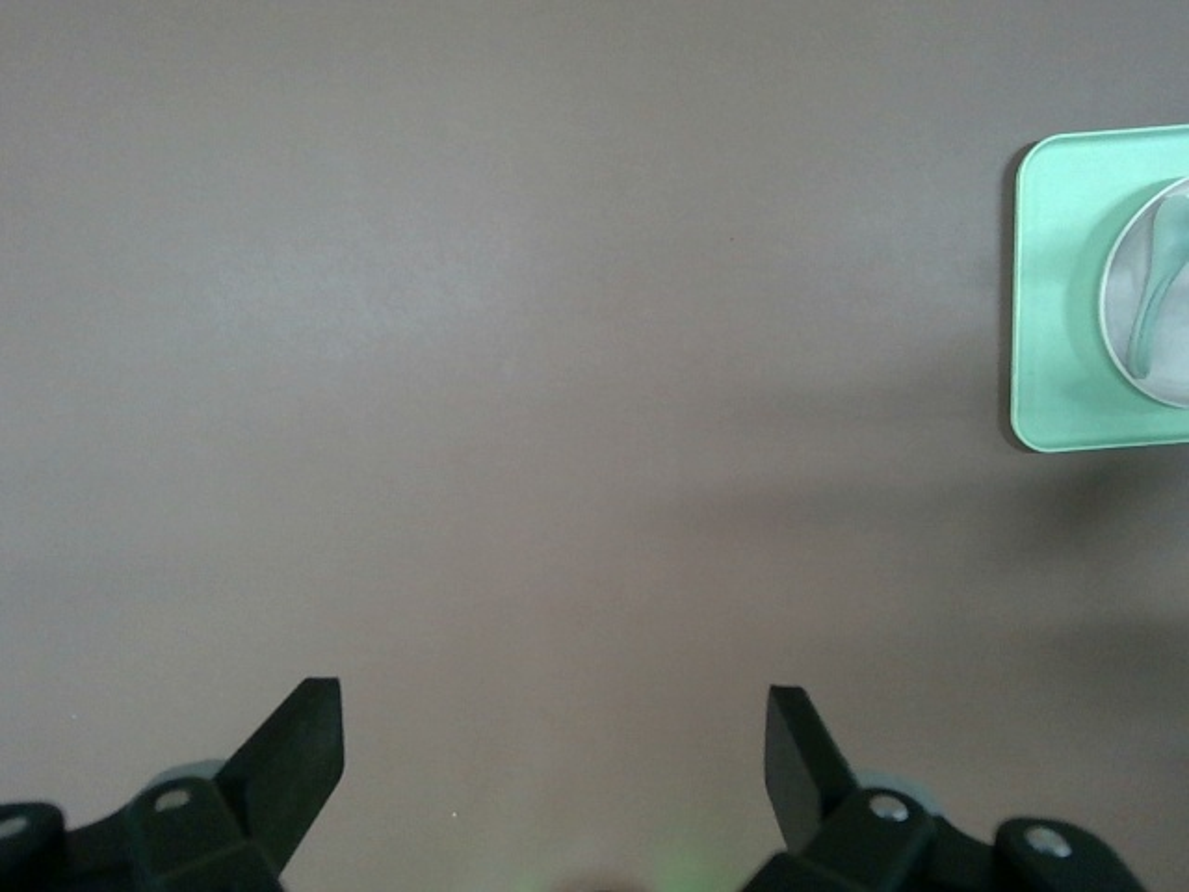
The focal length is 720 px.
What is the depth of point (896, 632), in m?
0.67
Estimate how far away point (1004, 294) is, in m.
0.62
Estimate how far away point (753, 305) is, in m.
0.62
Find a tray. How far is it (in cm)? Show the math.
Pixel: (1084, 184)
Opposite edges: (1099, 132), (1099, 446)
Size in pixels = 446 − 132 = 314 px
Physical size ≈ 26.6 cm
Depth = focal length × physical size ÷ size in pixels = 720 × 26.6 ÷ 314 = 61.0 cm
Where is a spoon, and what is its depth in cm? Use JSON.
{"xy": [1162, 270], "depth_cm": 60.8}
